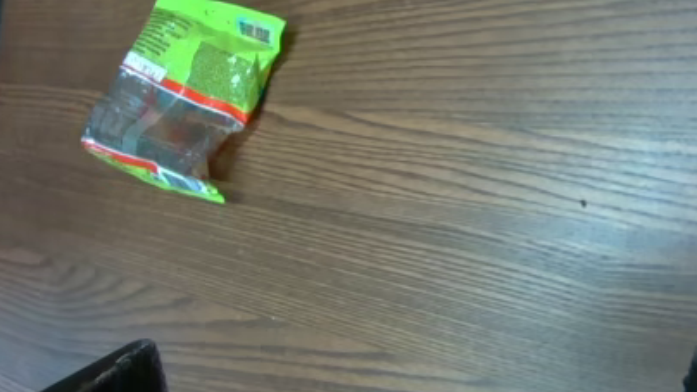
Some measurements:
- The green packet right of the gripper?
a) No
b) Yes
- a
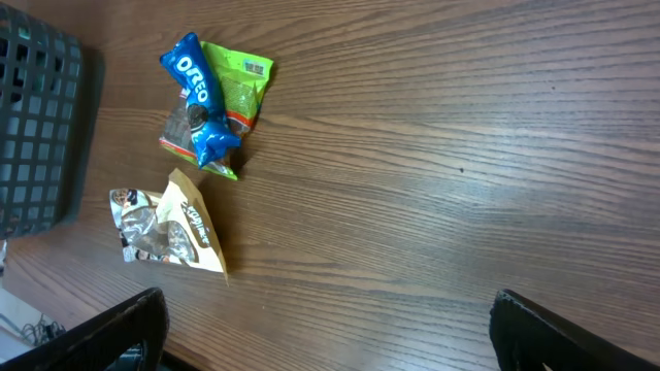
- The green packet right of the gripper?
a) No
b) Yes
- a
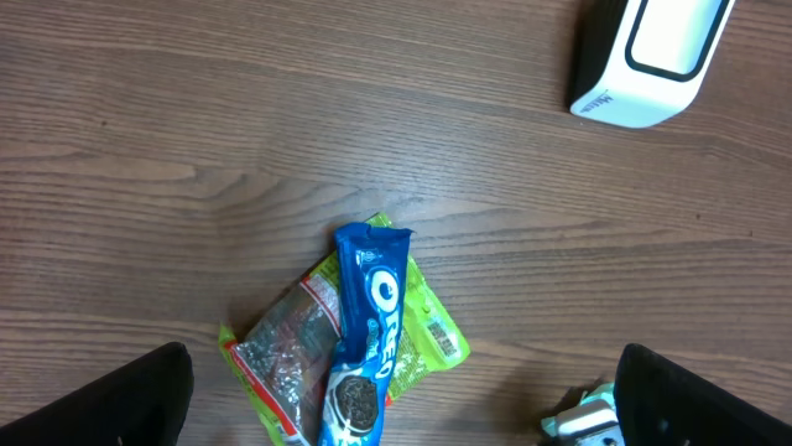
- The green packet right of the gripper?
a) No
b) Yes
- a
